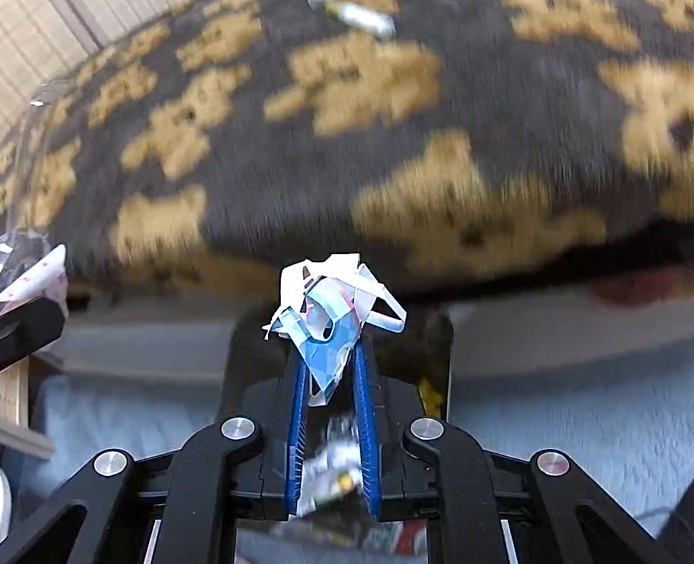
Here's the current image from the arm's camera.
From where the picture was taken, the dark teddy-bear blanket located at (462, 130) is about nineteen centimetres away.
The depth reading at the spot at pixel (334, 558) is forty-five centimetres.
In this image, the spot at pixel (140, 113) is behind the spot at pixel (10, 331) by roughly twenty-two centimetres.
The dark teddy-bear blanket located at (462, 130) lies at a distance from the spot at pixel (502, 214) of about five centimetres.
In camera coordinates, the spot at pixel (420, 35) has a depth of twenty-five centimetres.
